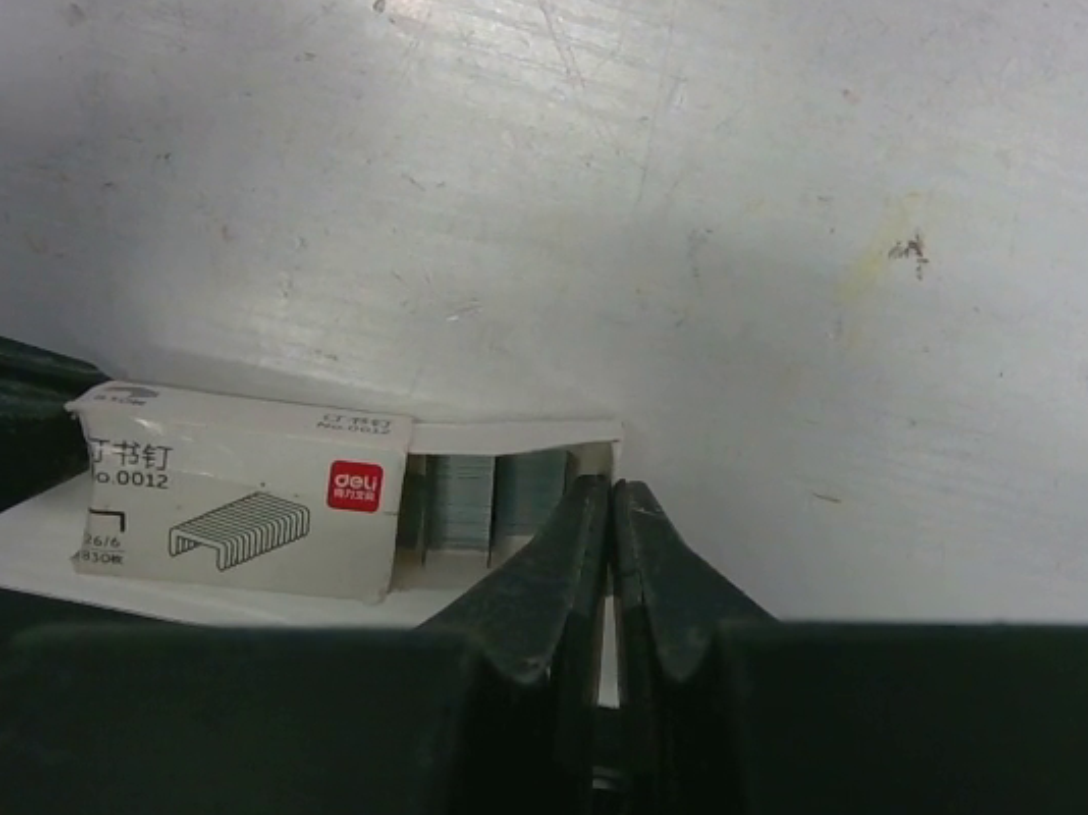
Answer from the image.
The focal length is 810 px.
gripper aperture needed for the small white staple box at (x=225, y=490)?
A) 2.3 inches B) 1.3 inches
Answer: B) 1.3 inches
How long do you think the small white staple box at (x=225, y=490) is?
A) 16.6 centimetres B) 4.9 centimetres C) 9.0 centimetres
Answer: B) 4.9 centimetres
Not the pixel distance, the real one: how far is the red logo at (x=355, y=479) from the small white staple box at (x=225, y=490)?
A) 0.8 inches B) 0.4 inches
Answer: A) 0.8 inches
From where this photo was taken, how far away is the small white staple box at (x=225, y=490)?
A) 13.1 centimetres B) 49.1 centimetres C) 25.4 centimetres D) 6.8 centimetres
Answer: A) 13.1 centimetres
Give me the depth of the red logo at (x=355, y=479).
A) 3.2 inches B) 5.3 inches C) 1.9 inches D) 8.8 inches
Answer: B) 5.3 inches
